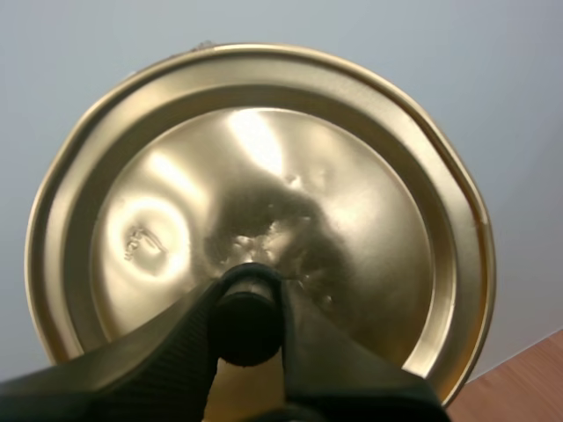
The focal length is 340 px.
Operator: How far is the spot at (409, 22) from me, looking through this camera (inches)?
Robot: 12.9
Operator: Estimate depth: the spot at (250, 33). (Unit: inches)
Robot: 12.0
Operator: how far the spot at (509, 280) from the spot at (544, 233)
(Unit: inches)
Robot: 3.2
